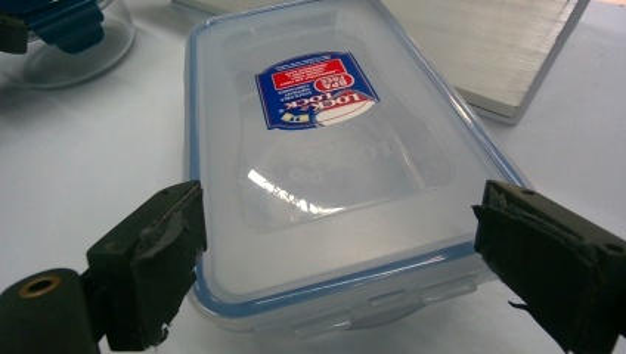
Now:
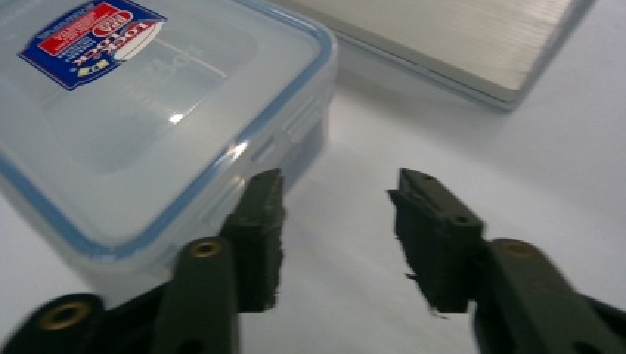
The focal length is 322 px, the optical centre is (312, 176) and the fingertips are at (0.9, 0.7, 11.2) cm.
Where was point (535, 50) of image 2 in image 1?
[530, 74]
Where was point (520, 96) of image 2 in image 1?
[520, 111]
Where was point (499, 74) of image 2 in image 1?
[501, 94]
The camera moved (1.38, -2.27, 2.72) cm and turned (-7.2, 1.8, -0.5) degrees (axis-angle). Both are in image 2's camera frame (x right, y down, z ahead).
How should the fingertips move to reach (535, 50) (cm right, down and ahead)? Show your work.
In image 1: (530, 74)
Lens distortion: small
Without the rotation = (530, 74) rotated by (7.2, -1.8, 0.5) degrees = (527, 32)
Disparity in y = 32 − 50 = -18 px
Pixels from centre = 32 − 176 = -144 px
Depth = (focal length × move down − pixels from centre × move ahead) / disparity = (322 × (-2.27) − (-144) × 2.72) / (-18) = (-730.94 − (-391.68)) / (-18) = -339.26 / (-18) = 18.8 cm
Right of the camera ≈ 13.2 cm
Down from the camera ≈ -7.4 cm
From the fingertips = (right, down, depth) − fingertips = (13.2, -7.4, 18.8) − (0.9, 0.7, 11.2) = (12.3, -8.1, 7.6) cm
Between the fingers? no
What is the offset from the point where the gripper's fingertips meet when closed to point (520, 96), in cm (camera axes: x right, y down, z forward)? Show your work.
In image 1: (520, 111)
Lens distortion: small
Without the rotation = (520, 111) rotated by (7.2, -1.8, 0.5) degrees = (513, 71)
Disparity in y = 71 − 96 = -25 px
Pixels from centre = 71 − 176 = -105 px
Depth = (focal length × move down − pixels from centre × move ahead) / disparity = (322 × (-2.27) − (-105) × 2.72) / (-25) = (-730.94 − (-285.6)) / (-25) = -445.34 / (-25) = 17.8 cm
Right of the camera = (x − centre x) × depth / focal length = (520 − 312) × 17.8 / 322 = 11.5 cm
Down from the camera = (y − centre y) × depth / focal length = (96 − 176) × 17.8 / 322 = -4.4 cm
From the fingertips = (right, down, depth) − fingertips = (11.5, -4.4, 17.8) − (0.9, 0.7, 11.2) = (10.6, -5.1, 6.6) cm
Between the fingers? no
